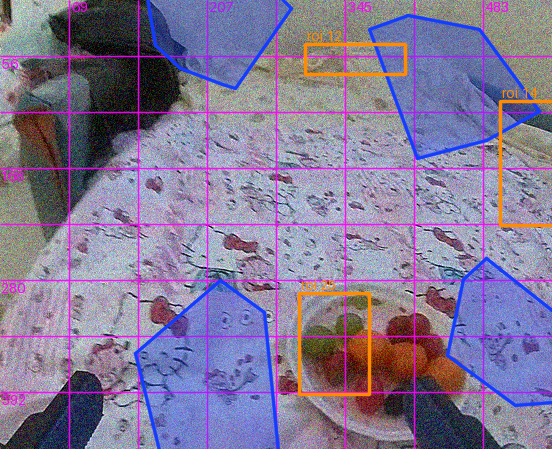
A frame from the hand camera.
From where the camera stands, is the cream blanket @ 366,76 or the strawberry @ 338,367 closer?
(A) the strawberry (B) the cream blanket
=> (A)
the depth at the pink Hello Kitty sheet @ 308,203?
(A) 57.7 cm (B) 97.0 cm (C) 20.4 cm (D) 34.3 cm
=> (A)
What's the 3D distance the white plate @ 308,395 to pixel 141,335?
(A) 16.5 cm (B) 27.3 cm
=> (A)
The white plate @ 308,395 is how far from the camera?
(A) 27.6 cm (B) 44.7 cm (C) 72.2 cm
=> (A)
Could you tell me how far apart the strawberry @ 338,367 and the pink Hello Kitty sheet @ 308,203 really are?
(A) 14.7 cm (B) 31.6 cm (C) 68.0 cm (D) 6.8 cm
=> (B)
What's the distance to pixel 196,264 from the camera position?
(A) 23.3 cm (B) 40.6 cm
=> (B)
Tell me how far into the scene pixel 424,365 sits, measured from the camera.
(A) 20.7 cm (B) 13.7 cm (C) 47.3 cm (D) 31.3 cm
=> (D)
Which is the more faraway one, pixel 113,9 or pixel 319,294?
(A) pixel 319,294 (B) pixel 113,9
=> (B)
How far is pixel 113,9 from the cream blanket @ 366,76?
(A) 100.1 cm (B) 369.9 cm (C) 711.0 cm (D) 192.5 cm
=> (A)
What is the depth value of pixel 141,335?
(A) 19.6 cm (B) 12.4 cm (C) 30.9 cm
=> (C)
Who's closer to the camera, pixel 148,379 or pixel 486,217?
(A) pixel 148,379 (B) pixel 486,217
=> (A)
